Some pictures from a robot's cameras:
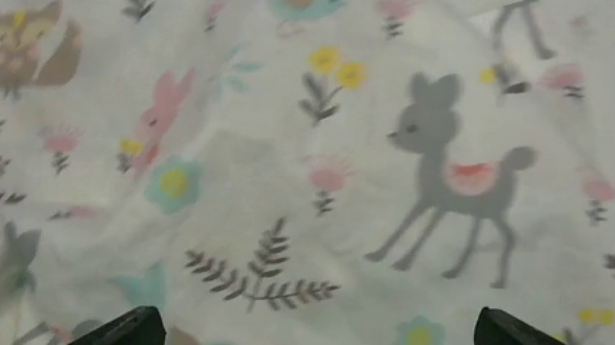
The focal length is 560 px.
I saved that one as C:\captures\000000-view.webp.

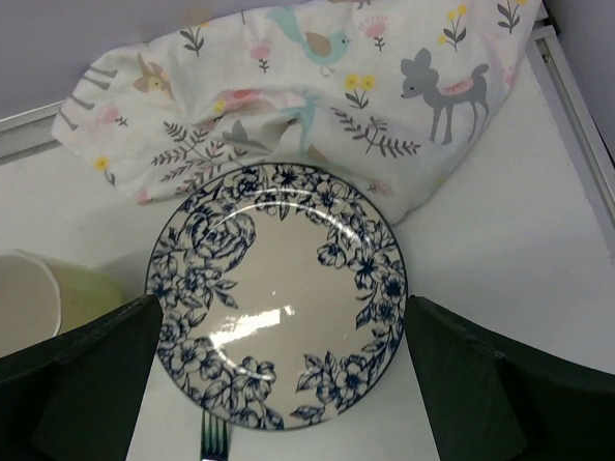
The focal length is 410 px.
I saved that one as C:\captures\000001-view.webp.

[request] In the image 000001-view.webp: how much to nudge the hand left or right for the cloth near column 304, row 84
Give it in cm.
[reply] right by 2.1
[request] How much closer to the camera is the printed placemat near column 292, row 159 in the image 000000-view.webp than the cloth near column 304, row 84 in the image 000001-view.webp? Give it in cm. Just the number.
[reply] 6.2
